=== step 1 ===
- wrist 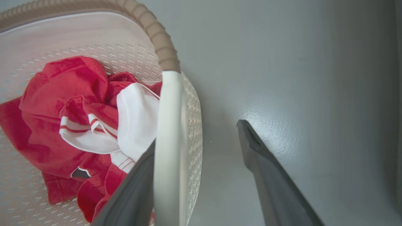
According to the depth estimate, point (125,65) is 7.1 inches from the camera.
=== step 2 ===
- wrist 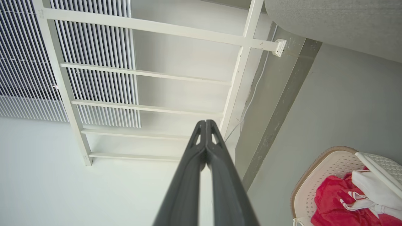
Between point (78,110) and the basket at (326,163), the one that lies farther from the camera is point (78,110).
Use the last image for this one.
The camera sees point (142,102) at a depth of 40.9 inches.
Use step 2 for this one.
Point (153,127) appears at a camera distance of 41.8 inches.
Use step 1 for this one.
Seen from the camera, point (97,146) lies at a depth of 6.5 inches.
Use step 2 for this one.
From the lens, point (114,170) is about 38.7 inches away.
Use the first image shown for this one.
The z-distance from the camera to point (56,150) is 7.7 inches.
